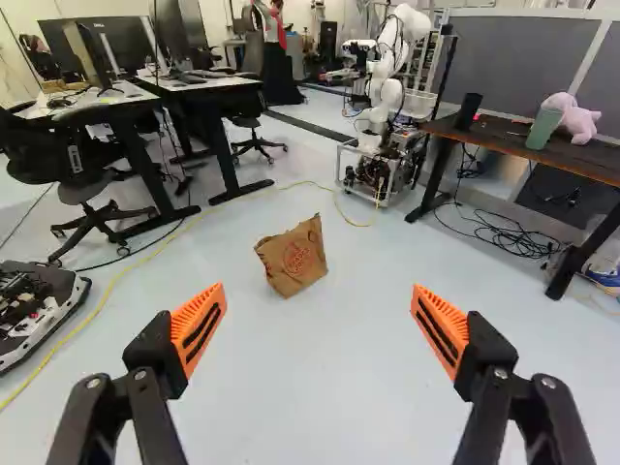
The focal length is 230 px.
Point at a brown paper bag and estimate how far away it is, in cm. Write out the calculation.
Position in the image: (294, 256)
Opposite edges: (265, 272), (323, 246)
Size in the image = √((323 - 265)² + (272 - 246)²) = 64 px
True size ≈ 33.0 cm
Distance from the camera = focal length × true size / size in the image = 230 × 33.0 / 64 = 118.6 cm
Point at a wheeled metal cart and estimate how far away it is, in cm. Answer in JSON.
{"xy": [372, 175], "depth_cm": 178.0}
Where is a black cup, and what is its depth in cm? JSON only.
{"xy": [470, 112], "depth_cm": 118.5}
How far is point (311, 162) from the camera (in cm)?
247.9
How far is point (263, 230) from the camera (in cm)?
160.7
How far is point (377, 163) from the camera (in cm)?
169.0
